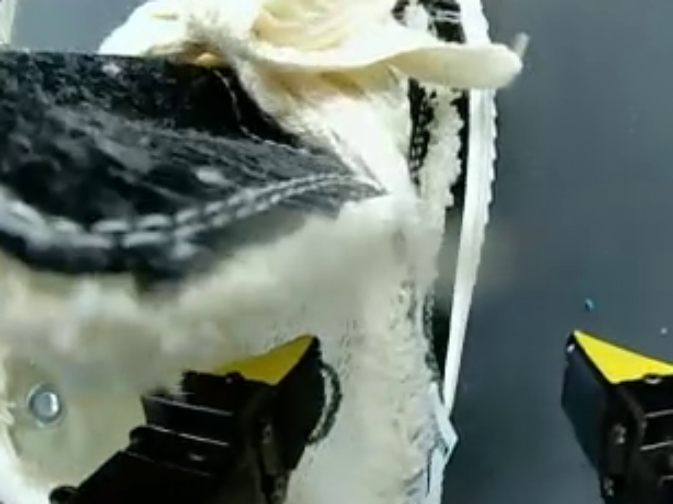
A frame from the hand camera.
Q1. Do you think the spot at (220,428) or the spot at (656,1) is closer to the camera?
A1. spot at (220,428)

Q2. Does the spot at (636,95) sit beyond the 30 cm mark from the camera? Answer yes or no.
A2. No

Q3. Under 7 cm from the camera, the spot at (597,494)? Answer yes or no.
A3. No

